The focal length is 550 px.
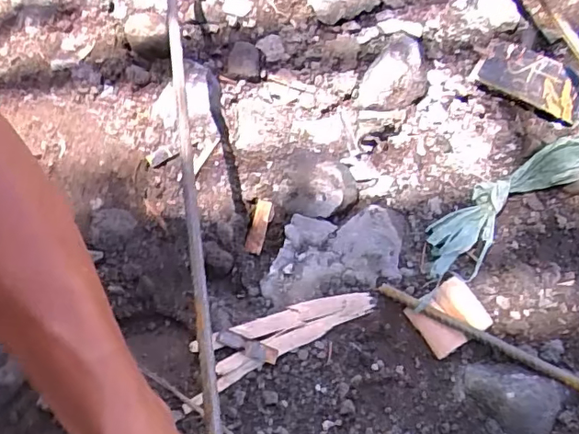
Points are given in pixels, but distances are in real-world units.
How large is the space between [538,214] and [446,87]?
172 mm

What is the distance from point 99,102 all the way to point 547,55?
501 millimetres

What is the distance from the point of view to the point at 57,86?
59.9 cm

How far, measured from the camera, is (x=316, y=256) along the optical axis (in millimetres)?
537

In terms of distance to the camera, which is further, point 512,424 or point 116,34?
point 116,34

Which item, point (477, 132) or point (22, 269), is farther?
point (477, 132)

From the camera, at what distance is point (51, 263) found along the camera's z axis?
0.851 feet

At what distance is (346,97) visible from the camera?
0.604 metres

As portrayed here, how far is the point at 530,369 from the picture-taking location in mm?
498

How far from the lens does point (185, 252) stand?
54.1cm

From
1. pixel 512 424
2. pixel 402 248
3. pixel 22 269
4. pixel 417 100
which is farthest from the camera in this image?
pixel 417 100

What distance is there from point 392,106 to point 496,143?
123mm

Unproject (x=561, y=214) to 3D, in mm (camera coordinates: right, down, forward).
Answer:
(284, -2, 577)

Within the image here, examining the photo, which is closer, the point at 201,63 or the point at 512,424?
the point at 512,424

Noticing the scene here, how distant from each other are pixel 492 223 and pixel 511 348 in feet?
0.422

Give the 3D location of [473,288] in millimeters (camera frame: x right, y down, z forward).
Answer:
(180, 70, 540)

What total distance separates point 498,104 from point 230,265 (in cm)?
35.3

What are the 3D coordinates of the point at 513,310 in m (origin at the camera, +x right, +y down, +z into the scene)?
(0.215, 0.090, 0.532)

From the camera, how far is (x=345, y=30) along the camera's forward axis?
65.7cm

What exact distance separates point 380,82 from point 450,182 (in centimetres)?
13.4

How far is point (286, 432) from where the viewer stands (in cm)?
46.5

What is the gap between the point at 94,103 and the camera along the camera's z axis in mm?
589

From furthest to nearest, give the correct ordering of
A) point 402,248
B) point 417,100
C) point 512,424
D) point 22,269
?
point 417,100 → point 402,248 → point 512,424 → point 22,269
